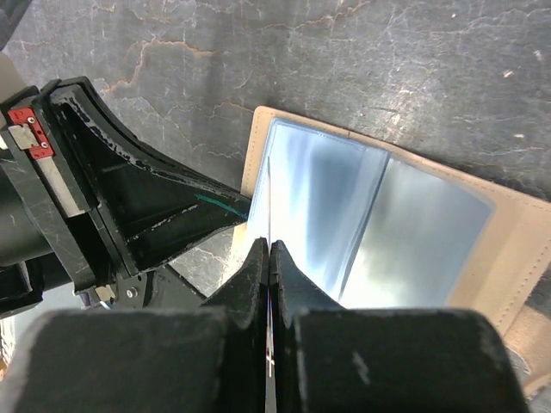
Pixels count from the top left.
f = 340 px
[request] Pixel (405,301) — depth? Tell me briefly.
[reply] Looks like 177 millimetres.
[request] For this image, determine the depth of pixel (378,256). Tell me briefly.
[reply] About 182 millimetres from the camera.
[request] depth of pixel (515,274)
Tell me briefly.
[reply] 150 millimetres.
[request] Depth of pixel (439,73) from the viewer? Tell me briefly.
[reply] The camera is 152 millimetres from pixel (439,73).
[request] What's the spatial distance between pixel (405,301) and pixel (515,274)? Tell me briefly.
[reply] It comes to 52 millimetres.
[request] Guess how far pixel (516,106) is from the lens. Tell me briefly.
[reply] Depth: 138 millimetres.
